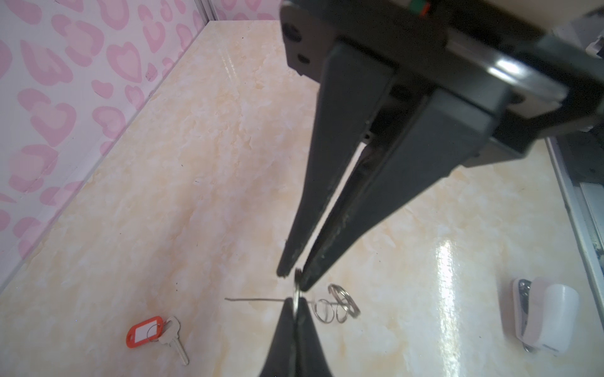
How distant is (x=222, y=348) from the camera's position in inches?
9.21

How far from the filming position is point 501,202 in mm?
264

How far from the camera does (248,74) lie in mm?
457

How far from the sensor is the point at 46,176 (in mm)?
355

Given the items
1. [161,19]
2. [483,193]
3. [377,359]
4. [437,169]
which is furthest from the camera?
[161,19]

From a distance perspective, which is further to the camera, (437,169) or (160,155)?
(160,155)

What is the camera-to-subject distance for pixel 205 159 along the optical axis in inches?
14.30

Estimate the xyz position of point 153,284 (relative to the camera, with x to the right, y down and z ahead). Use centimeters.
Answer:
(-18.4, 11.8, 27.7)

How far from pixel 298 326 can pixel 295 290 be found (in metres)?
0.016

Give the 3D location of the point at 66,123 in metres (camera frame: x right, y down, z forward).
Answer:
(-0.396, -0.105, 0.368)

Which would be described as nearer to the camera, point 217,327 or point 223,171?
point 217,327

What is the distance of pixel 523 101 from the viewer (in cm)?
6.0

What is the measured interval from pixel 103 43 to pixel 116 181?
0.835 feet

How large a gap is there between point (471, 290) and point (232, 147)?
369 millimetres

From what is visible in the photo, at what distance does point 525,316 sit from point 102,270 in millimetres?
499

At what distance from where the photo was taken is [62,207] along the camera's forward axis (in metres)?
0.372

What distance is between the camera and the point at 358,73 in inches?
2.37

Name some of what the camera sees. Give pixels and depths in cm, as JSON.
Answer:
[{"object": "table", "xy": [196, 163], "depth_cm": 36.2}, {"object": "orange-tagged key", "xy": [153, 333], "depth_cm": 24.6}]
